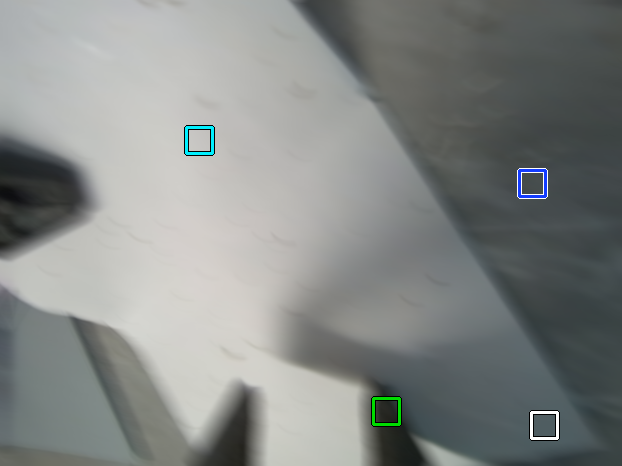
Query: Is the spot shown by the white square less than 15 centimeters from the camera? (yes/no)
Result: yes
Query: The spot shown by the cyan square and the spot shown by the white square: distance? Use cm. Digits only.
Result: 10.3
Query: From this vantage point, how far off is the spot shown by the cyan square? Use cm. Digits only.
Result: 8.7
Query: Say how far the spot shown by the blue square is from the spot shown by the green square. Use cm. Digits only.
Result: 5.6
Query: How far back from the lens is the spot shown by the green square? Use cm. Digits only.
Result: 8.5
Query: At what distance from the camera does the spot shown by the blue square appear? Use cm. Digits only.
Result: 6.9
